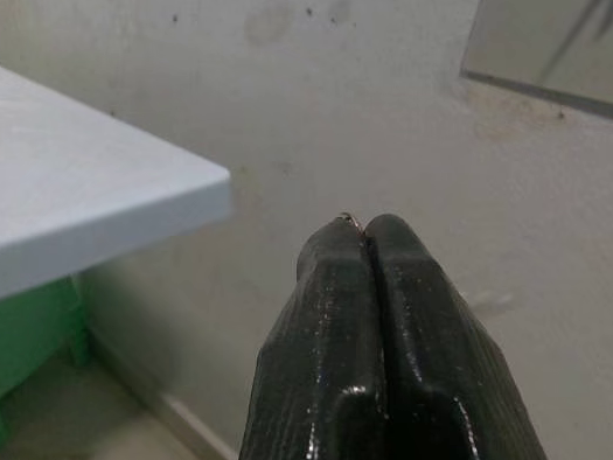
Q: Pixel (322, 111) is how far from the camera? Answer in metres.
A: Around 0.52 meters
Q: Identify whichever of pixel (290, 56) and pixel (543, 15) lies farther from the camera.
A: Pixel (290, 56)
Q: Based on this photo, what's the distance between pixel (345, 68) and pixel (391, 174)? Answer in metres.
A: Around 0.12 meters
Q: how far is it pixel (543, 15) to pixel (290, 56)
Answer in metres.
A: Around 0.27 meters
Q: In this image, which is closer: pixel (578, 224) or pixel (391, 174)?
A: Pixel (578, 224)
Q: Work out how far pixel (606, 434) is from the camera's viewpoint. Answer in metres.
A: Around 0.42 meters
